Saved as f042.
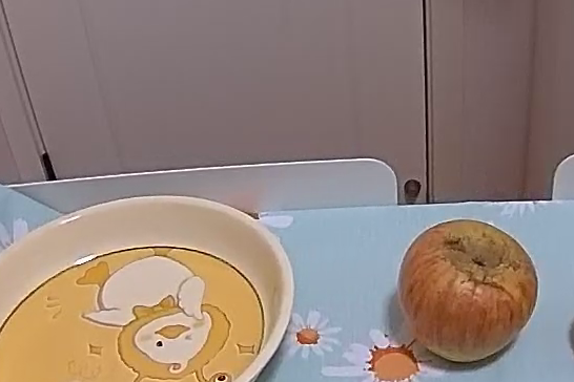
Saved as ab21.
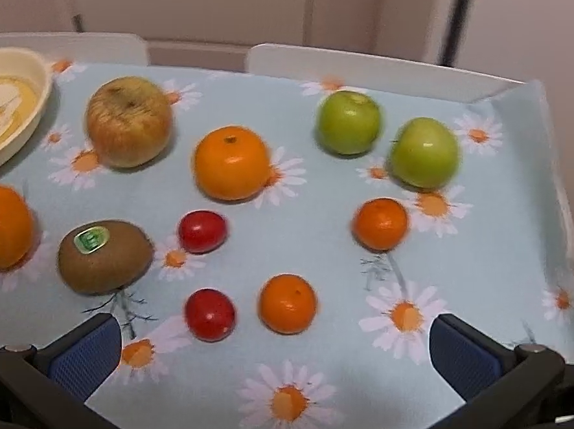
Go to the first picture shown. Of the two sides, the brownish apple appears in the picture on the right.
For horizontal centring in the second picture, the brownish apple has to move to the right.
